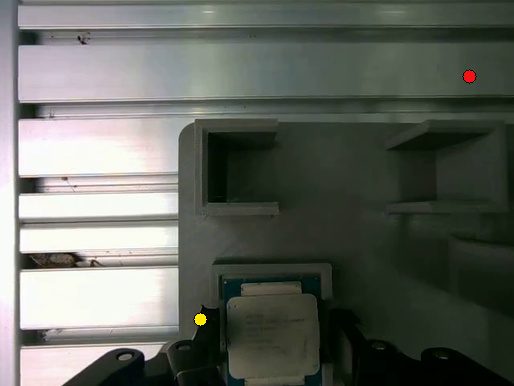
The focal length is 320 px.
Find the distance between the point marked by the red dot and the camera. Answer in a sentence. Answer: The camera is 17.5 centimeters from the point marked by the red dot.
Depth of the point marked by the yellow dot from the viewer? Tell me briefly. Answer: Close to 13.8 centimeters.
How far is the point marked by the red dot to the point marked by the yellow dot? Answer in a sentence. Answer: I'd say 19.0 centimeters.
